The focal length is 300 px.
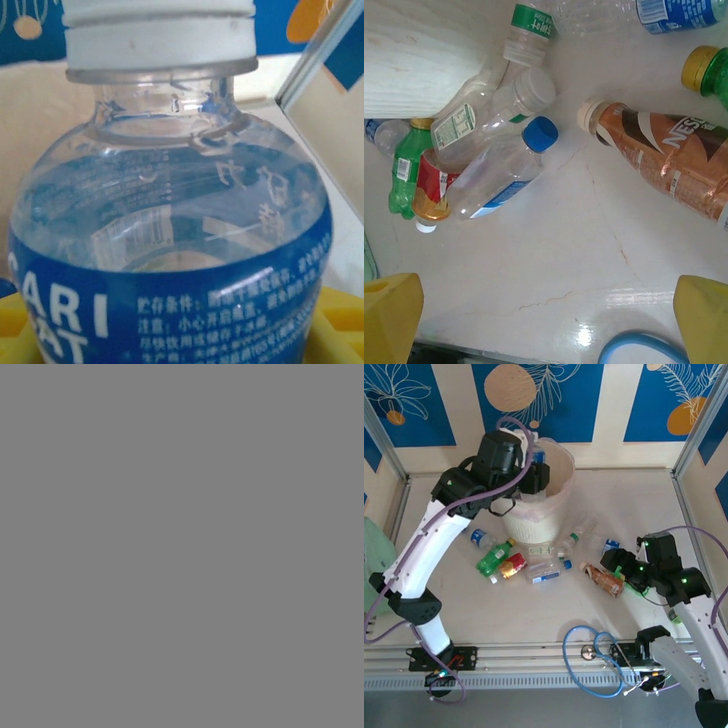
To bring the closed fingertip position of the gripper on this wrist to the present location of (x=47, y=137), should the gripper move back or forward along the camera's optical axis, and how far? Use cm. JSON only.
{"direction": "forward", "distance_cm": 26.0}

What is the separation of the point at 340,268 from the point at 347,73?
0.433 meters

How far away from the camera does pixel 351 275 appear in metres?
0.587

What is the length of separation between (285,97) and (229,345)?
0.865 meters

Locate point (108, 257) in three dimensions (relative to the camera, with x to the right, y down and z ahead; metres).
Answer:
(-0.012, 0.013, 0.050)

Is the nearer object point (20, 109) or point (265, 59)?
point (20, 109)

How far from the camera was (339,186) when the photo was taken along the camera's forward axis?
29.41 inches

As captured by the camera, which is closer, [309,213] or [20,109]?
[309,213]

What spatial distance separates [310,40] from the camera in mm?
702

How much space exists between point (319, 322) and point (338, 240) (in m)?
0.640

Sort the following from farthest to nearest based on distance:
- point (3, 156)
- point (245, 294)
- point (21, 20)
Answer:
point (21, 20)
point (3, 156)
point (245, 294)

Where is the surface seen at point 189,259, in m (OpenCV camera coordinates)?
(0.001, 0.013, 0.051)

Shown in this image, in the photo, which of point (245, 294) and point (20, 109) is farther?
point (20, 109)

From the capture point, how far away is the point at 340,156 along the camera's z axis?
2.443 feet

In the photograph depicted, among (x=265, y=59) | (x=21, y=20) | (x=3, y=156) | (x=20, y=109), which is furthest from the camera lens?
(x=265, y=59)

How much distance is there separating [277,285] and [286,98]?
856 mm

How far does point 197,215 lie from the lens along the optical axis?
0.184 feet

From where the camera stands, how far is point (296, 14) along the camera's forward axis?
0.614 m

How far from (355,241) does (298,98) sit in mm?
403

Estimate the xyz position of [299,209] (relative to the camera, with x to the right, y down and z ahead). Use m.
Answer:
(0.025, 0.006, 0.062)

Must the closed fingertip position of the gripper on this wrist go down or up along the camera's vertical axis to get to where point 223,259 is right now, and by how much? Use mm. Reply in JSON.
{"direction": "up", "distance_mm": 21}

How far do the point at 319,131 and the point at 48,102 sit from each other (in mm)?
689

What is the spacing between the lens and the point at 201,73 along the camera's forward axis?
0.213 feet

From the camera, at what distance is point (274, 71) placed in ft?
2.468

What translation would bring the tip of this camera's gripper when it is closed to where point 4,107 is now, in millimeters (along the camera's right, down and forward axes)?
(-177, -109, 197)

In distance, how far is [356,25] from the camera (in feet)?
2.101

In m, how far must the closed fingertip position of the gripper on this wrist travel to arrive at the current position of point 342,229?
0.651
